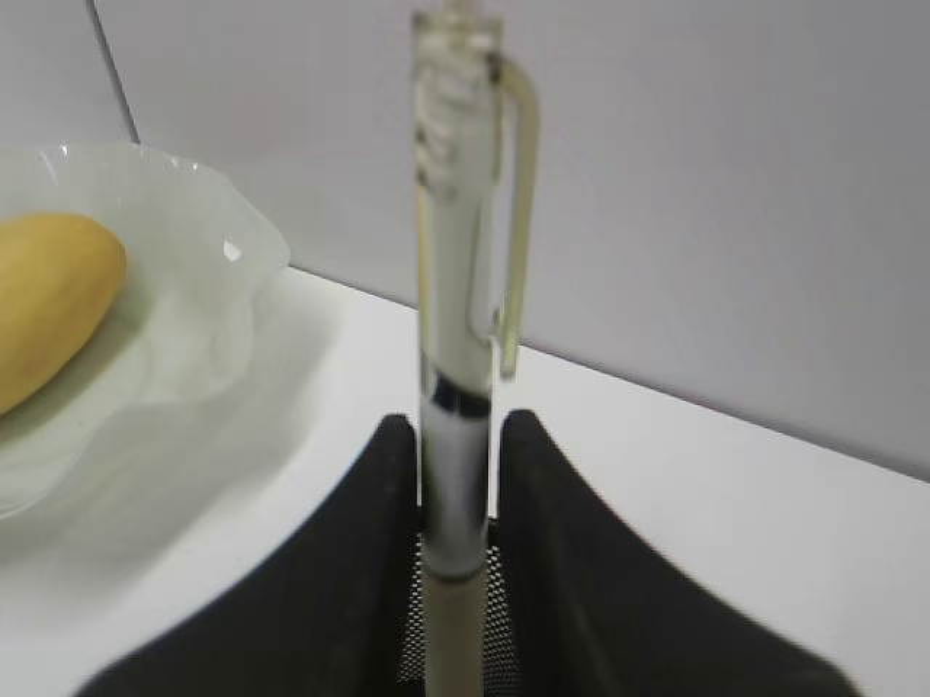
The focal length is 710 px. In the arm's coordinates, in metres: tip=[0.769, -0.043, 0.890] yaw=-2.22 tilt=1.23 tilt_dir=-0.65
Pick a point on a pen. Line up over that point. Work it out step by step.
Pen: pixel (459, 365)
Going straight down, the gripper lands at: (461, 471)
Error right in the image ≈ -0.001 m
Error up in the image ≈ -0.001 m
Image right, in the arm's axes = (cos(yaw), sin(yaw)) = (cos(-2.22), sin(-2.22)) = (-0.605, -0.797)
Image up, in the arm's axes = (-sin(yaw), cos(yaw)) = (0.797, -0.605)
Move = error right × image right + error up × image up = -0.001 × (-0.605, -0.797) + (-0.001) × (0.797, -0.605) = (0.000, 0.001) m
Target = tip + move = (0.769, -0.043) + (0.000, 0.001) = (0.769, -0.042) m
Distance to move = √(0.000² + 0.001²) = 0.001 m
Lined up already (within 0.02 m)? 0.001 < 0.02, so yes
